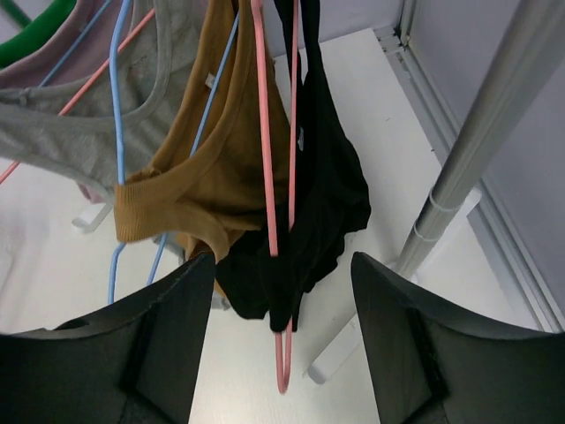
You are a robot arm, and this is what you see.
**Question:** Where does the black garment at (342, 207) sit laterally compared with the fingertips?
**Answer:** The left/right gap between the gripper fingers and the black garment at (342, 207) measures 7.4 centimetres to the right.

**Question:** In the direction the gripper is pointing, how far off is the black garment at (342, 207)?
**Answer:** The forward offset of the black garment at (342, 207) from the gripper's fingertips along the gripper's pointing direction is 21.0 centimetres.

